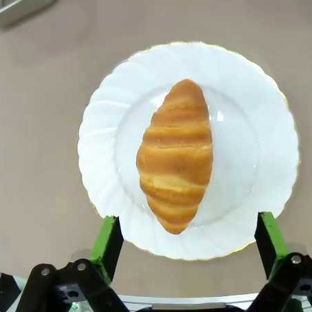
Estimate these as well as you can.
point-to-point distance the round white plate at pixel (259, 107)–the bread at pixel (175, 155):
90 millimetres
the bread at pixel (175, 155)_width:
65 millimetres
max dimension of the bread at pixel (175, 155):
123 millimetres
